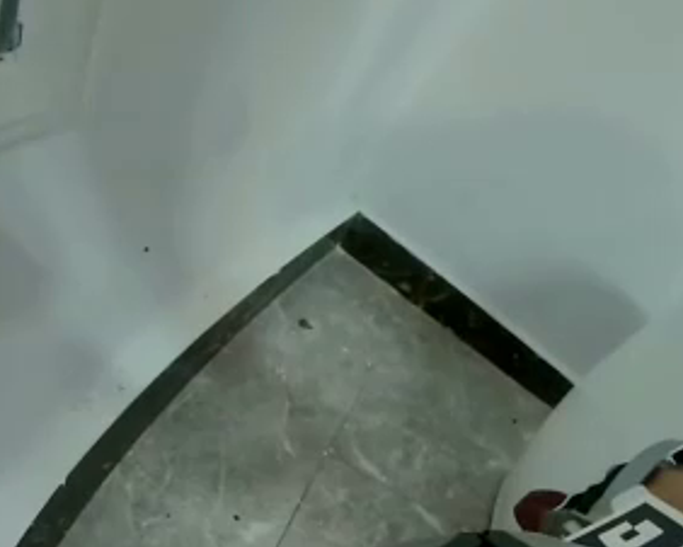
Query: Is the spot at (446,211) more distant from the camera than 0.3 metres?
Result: yes
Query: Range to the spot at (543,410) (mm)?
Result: 716 millimetres, roughly.
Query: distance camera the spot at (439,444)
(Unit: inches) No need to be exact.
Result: The depth is 22 inches.
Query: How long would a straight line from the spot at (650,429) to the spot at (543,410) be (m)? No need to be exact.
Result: Just about 0.51 metres.
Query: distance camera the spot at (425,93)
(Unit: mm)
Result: Roughly 605 millimetres from the viewpoint.
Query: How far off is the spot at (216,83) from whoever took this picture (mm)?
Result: 240 millimetres from the camera.
